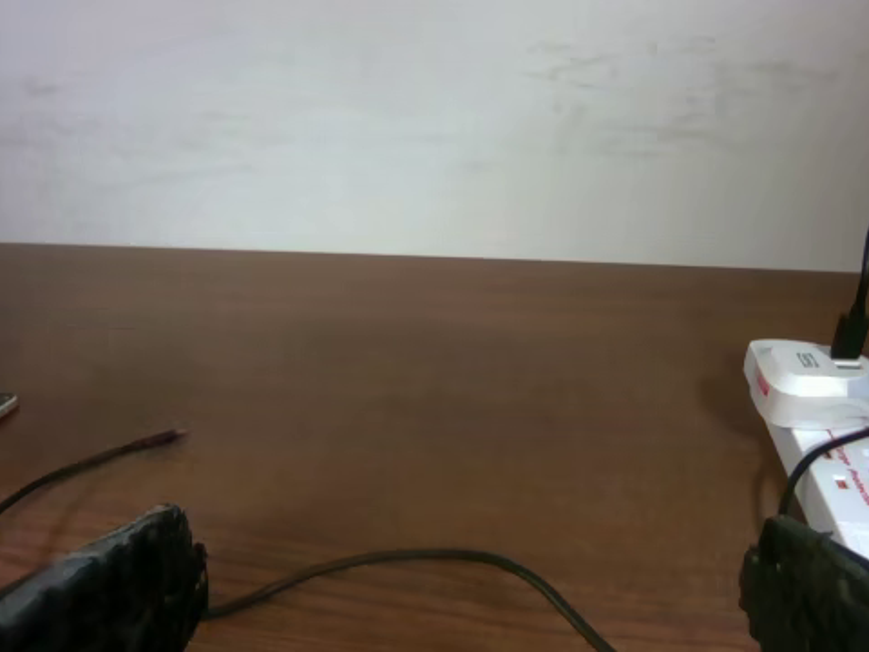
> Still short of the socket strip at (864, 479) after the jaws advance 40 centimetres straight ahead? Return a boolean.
False
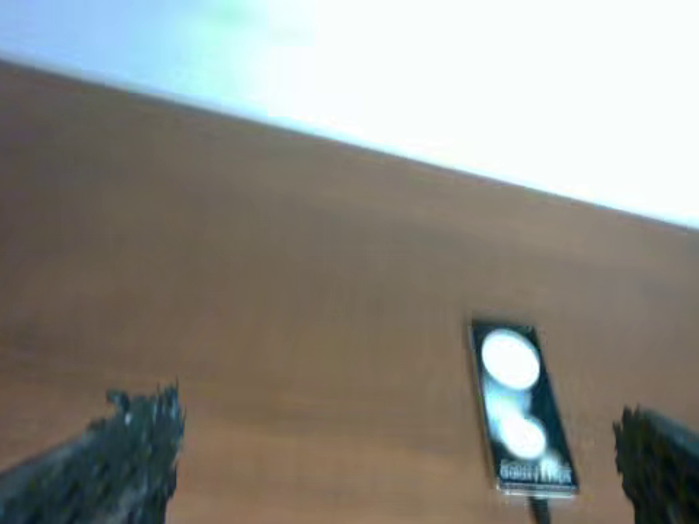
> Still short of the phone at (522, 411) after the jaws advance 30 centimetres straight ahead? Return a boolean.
False
